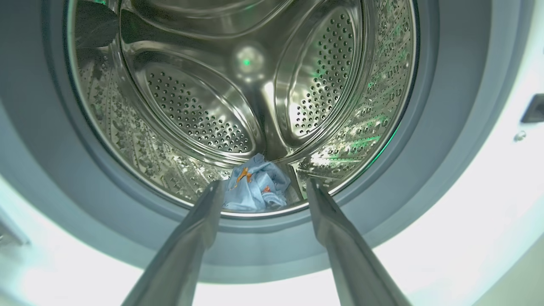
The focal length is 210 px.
Guess how far the spot at pixel column 445, row 119 is from the lens. (Unit: m) No need to be exact. Return JSON.
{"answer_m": 0.15}

depth of the grey-blue gasket at pixel column 442, row 128
(Unit: m) No need to be exact. Return JSON.
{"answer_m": 0.15}

What is the distance between the camera and the clothes at pixel column 255, row 187? (Unit: m) No need to be exact. Return JSON.
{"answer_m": 0.30}

Now find how far the grey-blue gasket at pixel column 442, row 128 is from the steel drum at pixel column 204, row 110. (Unit: m) No need to be exact. Return JSON.
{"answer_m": 0.42}

Please report how much more distance separates the camera from the steel drum at pixel column 204, row 110 than from the spot at pixel column 472, row 177. (Unit: m) No need to be exact. Return JSON.
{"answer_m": 0.30}

Tell me the distance from the viewpoint to the spot at pixel column 186, row 50. (Unit: m) No need to be exact. Return JSON.
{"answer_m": 0.39}

What distance separates the spot at pixel column 443, row 177 from the camera? (Unit: m) No need to be exact. Return JSON.
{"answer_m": 0.16}

Give me the depth of the spot at pixel column 204, row 94. (Unit: m) No need to be exact. Return JSON.
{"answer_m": 0.44}

